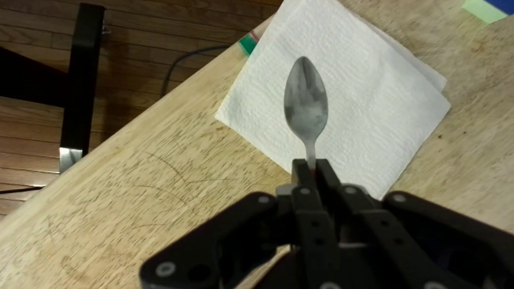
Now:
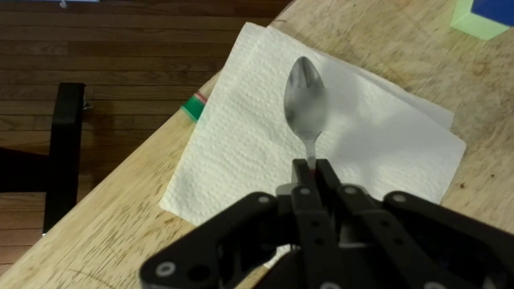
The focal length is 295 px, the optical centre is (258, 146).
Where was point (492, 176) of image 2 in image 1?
[464, 132]
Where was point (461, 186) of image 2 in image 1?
[439, 137]
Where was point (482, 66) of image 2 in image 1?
[479, 44]
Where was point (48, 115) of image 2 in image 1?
[67, 34]
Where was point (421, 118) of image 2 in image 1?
[421, 79]
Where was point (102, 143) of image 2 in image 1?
[117, 71]
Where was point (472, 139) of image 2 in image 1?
[456, 102]
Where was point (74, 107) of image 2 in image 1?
[94, 30]
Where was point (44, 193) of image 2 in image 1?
[61, 110]
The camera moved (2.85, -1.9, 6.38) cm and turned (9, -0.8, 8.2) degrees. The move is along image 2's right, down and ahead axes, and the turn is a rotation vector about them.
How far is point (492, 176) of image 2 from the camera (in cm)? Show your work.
In image 1: (464, 132)
Lens distortion: small
With the camera's turn undone = (464, 132) rotated by (-9, 0.8, -8.2) degrees = (469, 149)
Parallax in y = 149 - 176 = -27 px
Pixels from centre = 149 - 146 = 3 px
Depth = (focal length * move down - pixels from centre * move ahead) / parallax = (295 * (-1.9) - 3 * 6.38) / (-27) = (-560.5 - 19.14) / (-27) = -579.64 / (-27) = 21.5 cm
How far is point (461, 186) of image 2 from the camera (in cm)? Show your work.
In image 1: (439, 137)
Lens distortion: small
With the camera's turn undone = (439, 137) rotated by (-9, 0.8, -8.2) degrees = (445, 157)
Parallax in y = 157 - 186 = -29 px
Pixels from centre = 157 - 146 = 11 px
Depth = (focal length * move down - pixels from centre * move ahead) / parallax = (295 * (-1.9) - 11 * 6.38) / (-29) = (-560.5 - 70.18) / (-29) = -630.68 / (-29) = 21.7 cm
